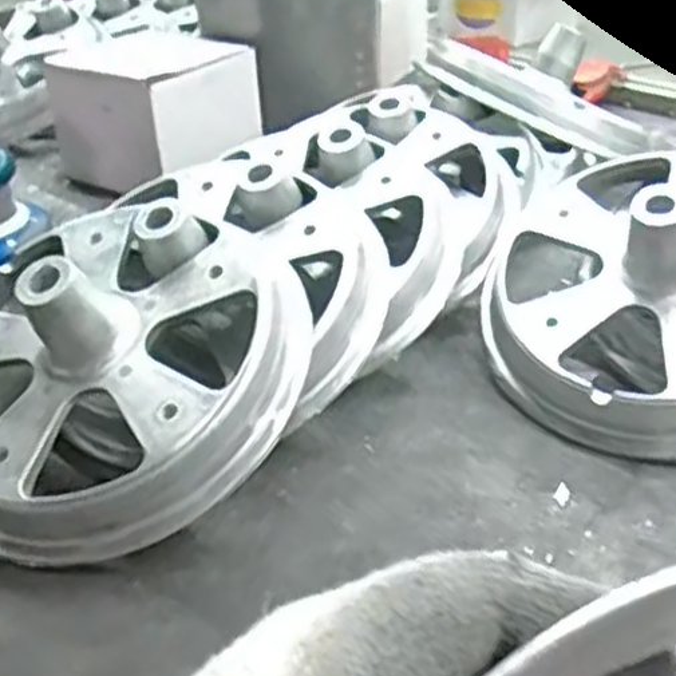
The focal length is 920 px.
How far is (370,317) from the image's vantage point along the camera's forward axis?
0.514 m

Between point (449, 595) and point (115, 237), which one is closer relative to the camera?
point (449, 595)

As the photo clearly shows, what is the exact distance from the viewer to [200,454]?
0.432 meters

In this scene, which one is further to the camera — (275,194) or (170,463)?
(275,194)

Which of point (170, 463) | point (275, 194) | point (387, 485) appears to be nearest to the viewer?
point (170, 463)

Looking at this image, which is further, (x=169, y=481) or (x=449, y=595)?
(x=169, y=481)

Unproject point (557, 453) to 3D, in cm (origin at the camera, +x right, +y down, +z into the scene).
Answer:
(11.8, 6.2, 49.3)

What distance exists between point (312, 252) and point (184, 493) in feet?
0.525

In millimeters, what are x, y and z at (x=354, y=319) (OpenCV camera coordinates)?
(9, -10, 506)

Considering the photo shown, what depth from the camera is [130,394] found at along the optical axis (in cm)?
45.7

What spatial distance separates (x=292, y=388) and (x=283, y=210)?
0.132 meters

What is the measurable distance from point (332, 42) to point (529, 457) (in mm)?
475

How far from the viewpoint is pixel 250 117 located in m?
0.805

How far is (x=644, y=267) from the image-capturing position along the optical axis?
49.9 centimetres

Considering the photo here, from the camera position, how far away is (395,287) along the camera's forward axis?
0.532m

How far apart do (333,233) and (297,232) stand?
2.1 cm

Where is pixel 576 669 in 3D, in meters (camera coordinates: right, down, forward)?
(0.045, 0.062, 0.173)

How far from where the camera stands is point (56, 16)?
2.968ft

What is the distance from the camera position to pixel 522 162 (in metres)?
0.666

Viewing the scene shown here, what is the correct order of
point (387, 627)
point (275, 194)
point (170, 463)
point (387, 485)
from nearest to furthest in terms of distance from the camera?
point (387, 627) → point (170, 463) → point (387, 485) → point (275, 194)

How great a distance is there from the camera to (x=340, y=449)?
50.6 centimetres

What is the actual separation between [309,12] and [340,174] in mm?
261

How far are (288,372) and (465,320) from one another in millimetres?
162
